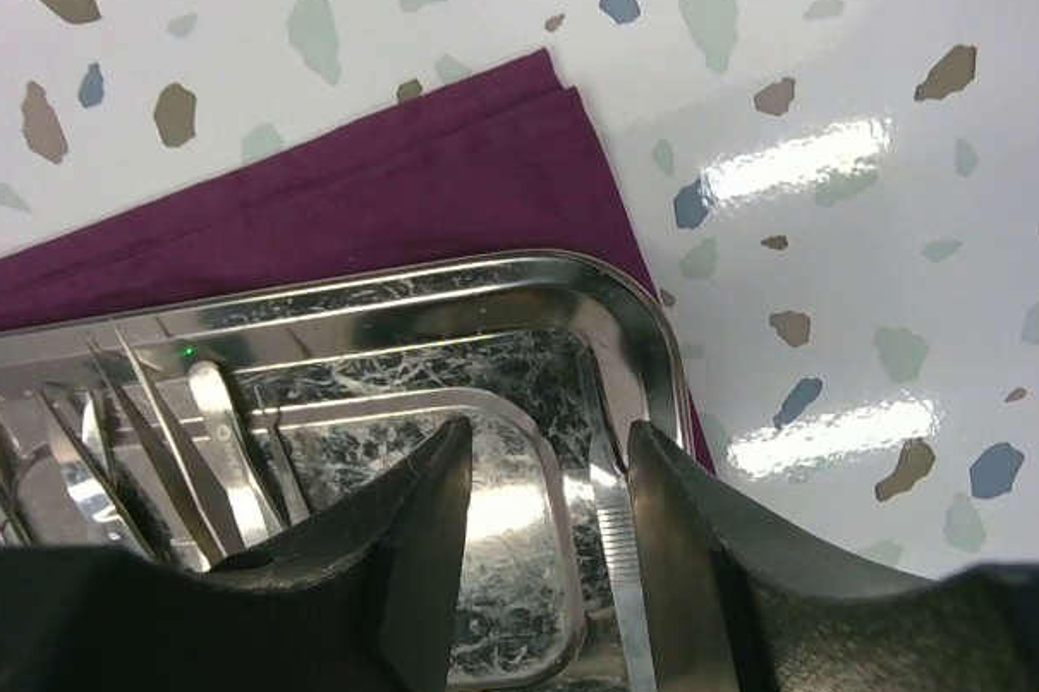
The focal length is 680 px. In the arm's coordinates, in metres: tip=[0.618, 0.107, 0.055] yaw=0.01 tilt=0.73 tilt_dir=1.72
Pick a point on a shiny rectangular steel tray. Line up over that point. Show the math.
Shiny rectangular steel tray: at (543, 346)
Spot straight below the gripper: (564, 406)
Error right in the image ~ -0.006 m
Error up in the image ~ 0.017 m
Image right, in the arm's axes = (cos(yaw), sin(yaw)) = (cos(0.01), sin(0.01)) = (1.000, 0.010)
Image up, in the arm's axes = (-sin(yaw), cos(yaw)) = (-0.010, 1.000)
Move = error right * image right + error up * image up = -0.006 * (1.000, 0.010) + 0.017 * (-0.010, 1.000) = (-0.006, 0.017) m
New position = tip + move = (0.618, 0.107) + (-0.006, 0.017) = (0.612, 0.124) m
Length of the move = sqrt((-0.006)**2 + 0.017**2) = 0.018 m
Lined up to begin with (within 0.02 m)? 0.018 < 0.02, so yes
